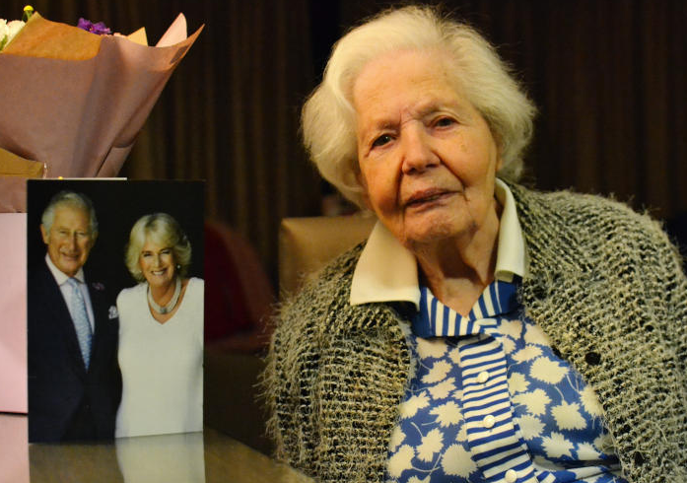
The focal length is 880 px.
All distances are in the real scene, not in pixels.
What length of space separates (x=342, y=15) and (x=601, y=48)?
115cm

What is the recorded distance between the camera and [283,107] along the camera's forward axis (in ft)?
11.3

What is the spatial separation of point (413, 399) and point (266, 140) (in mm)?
2216

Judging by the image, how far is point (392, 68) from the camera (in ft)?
4.73

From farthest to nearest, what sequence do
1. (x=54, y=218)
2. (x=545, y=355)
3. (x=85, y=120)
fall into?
(x=545, y=355) > (x=85, y=120) > (x=54, y=218)

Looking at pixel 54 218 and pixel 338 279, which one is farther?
pixel 338 279

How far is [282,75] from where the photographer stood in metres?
3.44

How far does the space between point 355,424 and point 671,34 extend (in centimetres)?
304

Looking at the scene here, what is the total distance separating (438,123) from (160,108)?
2.09 metres

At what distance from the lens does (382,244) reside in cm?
150

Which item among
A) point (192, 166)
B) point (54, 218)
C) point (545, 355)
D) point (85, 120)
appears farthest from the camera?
point (192, 166)

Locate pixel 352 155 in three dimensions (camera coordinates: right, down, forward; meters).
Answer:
(0.02, -0.15, 1.56)

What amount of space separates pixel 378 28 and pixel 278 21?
202 cm

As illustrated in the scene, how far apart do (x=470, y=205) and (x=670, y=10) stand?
9.29ft

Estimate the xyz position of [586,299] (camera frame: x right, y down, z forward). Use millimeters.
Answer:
(379, 90, 1368)

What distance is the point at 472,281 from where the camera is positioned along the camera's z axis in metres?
1.45

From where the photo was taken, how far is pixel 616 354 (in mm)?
1311

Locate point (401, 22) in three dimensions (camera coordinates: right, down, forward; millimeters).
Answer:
(98, -371, 1489)

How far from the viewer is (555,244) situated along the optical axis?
143 centimetres

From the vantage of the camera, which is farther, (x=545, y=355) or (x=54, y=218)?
(x=545, y=355)

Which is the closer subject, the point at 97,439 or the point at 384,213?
the point at 97,439

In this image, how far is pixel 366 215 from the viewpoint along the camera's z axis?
1671 mm

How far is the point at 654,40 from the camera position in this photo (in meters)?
3.77
